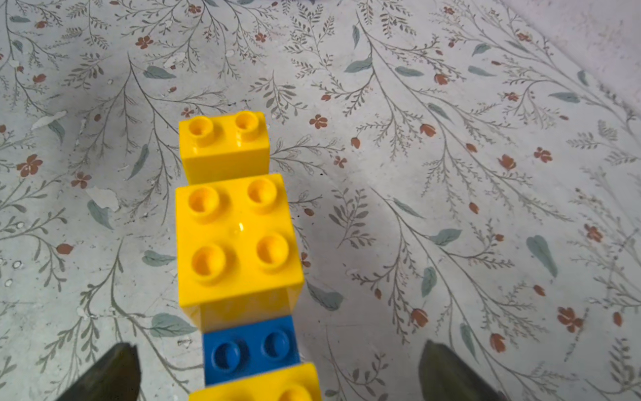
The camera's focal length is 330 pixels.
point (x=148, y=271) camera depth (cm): 22.7
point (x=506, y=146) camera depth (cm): 34.3
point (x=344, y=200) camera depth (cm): 28.3
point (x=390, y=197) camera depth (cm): 29.2
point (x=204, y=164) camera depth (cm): 11.3
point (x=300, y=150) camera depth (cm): 29.9
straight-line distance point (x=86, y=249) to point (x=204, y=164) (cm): 17.8
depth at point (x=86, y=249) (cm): 22.6
